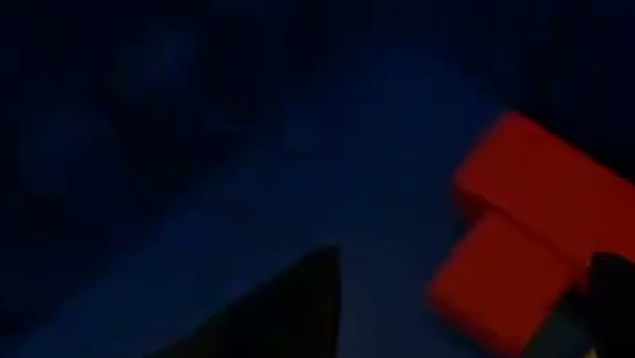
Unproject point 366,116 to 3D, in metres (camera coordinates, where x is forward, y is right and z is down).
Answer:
(0.211, 0.018, -0.022)

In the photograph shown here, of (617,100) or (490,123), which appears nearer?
(617,100)

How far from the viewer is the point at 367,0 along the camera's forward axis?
0.198 meters

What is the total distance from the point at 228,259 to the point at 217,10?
0.080 m

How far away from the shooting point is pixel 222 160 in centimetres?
20.9

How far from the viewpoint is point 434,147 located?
202 millimetres

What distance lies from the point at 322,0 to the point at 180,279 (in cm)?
10.1

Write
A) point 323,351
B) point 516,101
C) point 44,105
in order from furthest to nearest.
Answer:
point 516,101, point 44,105, point 323,351

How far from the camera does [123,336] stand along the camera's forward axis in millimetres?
197

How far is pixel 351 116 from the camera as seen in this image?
0.212 m

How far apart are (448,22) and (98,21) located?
10.7 centimetres

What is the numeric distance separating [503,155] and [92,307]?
13.9 centimetres

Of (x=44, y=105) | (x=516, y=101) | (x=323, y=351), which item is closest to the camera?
(x=323, y=351)

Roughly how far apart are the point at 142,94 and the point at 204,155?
0.038m

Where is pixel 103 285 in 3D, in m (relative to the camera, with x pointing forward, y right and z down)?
(0.205, -0.068, 0.035)

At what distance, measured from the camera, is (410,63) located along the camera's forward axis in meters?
0.214

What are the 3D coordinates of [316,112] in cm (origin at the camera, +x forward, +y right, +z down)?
(21.4, 0.1, -2.4)

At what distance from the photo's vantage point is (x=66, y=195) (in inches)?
6.92

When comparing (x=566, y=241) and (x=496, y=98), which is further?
(x=496, y=98)

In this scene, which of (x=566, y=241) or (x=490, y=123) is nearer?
(x=566, y=241)

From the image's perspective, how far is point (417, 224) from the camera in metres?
0.194

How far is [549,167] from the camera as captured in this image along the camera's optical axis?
16.3 cm

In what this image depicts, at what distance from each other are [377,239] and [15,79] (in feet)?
0.358
